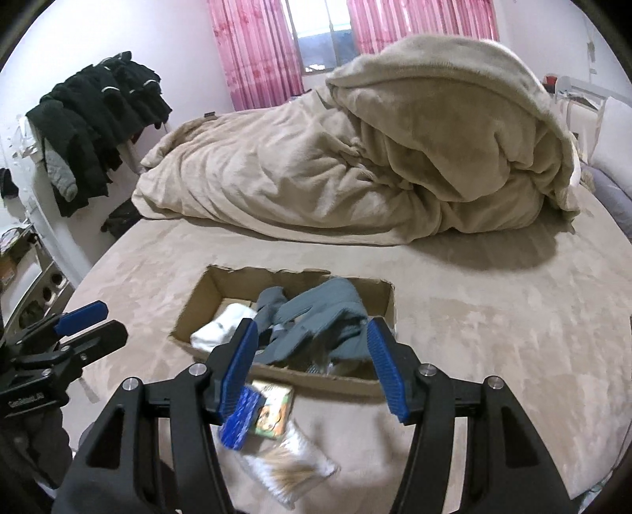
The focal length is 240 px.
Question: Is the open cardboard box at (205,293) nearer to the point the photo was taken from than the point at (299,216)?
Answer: yes

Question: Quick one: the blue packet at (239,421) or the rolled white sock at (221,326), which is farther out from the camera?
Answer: My answer is the rolled white sock.

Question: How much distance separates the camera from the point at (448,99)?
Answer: Somewhere near 202 millimeters.

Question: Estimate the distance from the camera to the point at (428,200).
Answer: The camera is 380 millimeters from the point at (428,200).

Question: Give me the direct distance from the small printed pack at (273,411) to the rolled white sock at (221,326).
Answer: I get 123 millimeters.

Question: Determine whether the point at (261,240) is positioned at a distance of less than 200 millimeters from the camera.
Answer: no

